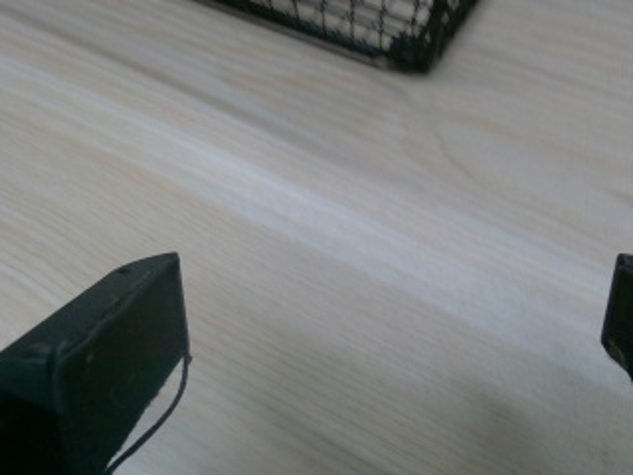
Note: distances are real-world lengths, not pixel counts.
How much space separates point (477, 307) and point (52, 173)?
154 mm

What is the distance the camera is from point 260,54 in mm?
189

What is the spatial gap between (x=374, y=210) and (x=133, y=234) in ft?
0.265

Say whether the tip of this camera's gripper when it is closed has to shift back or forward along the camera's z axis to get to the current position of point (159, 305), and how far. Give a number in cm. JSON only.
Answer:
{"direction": "back", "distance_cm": 3.4}

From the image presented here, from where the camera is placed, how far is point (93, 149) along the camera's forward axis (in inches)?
6.58

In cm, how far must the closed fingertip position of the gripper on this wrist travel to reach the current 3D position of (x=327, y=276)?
3.0

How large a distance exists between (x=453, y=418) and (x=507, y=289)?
43mm

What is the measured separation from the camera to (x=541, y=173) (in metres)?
0.150

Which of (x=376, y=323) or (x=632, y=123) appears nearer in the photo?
(x=376, y=323)

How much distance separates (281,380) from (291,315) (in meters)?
0.019

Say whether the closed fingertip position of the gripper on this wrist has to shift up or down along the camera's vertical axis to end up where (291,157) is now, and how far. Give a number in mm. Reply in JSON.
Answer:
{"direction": "up", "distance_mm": 36}

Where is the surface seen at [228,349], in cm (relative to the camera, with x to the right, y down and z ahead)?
(-2.5, 3.2, 12.7)

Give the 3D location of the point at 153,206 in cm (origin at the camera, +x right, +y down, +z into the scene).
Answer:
(-5.5, -1.1, 15.3)

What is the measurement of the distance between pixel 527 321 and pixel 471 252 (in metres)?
0.027

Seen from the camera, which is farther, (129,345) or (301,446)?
(301,446)

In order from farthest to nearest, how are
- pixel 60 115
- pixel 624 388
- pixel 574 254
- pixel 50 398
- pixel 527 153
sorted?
pixel 60 115 → pixel 527 153 → pixel 574 254 → pixel 624 388 → pixel 50 398

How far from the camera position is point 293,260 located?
0.140 metres

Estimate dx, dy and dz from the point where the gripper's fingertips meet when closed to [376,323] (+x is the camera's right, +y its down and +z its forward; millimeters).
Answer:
(-1, 19, 17)

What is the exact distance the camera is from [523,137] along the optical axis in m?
0.159

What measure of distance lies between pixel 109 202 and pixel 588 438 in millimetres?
165

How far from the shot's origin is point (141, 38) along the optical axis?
198mm

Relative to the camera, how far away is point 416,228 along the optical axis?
0.142m

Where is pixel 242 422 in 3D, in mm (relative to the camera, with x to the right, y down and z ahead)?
(-20, 50, 117)

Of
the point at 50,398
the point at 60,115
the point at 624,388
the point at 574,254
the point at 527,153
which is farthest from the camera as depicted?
the point at 60,115

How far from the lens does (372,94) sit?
174mm

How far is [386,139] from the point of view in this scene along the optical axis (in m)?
0.162

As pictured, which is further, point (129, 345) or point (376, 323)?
point (376, 323)
